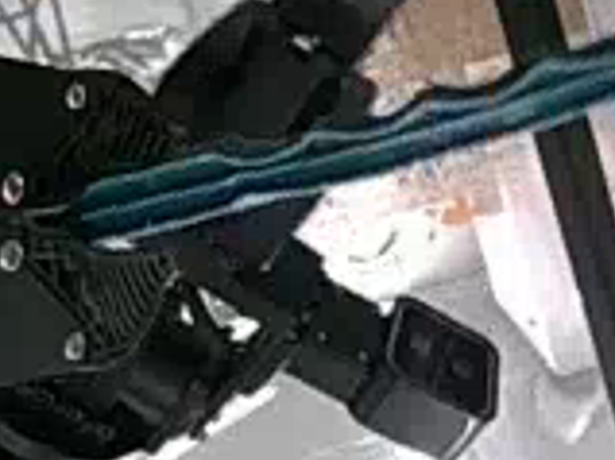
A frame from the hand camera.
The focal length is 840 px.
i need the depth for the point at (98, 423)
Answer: 326 mm
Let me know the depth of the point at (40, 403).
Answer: 325 mm
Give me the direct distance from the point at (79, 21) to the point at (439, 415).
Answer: 548 mm
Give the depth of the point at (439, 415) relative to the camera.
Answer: 282 mm
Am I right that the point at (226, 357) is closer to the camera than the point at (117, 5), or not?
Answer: yes
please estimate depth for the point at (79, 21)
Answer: 721 mm
